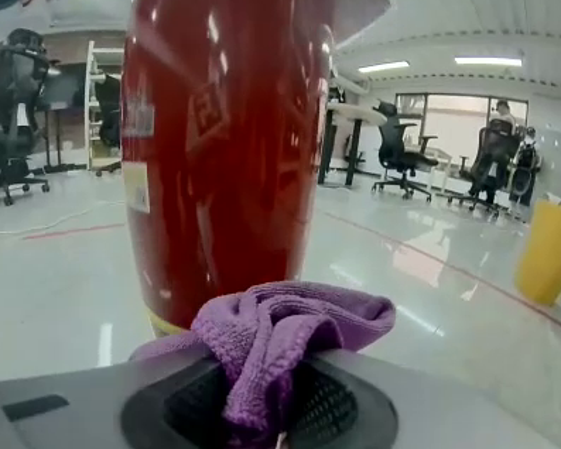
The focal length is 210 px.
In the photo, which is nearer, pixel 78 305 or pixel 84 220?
pixel 78 305

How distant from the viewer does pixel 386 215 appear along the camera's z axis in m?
1.172

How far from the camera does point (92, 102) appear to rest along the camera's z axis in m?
2.173

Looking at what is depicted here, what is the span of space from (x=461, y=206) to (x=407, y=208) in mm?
1366

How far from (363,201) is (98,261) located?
5.102 feet

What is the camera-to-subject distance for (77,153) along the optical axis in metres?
2.512

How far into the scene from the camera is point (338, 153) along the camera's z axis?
562.8cm

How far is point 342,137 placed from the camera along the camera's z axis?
5.523 m

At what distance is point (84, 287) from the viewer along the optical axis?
0.311 m

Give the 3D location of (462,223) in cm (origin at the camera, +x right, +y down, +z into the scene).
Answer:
(126.7, -1.4, 124.4)

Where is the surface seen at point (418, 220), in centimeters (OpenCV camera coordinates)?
(81.3, -2.5, 114.2)

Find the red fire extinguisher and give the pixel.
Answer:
[226, 110]

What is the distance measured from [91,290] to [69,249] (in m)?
0.247

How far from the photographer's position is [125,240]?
520 mm

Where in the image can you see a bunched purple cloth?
(274, 353)

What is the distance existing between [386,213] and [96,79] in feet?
12.855

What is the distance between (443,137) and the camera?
181.22 inches
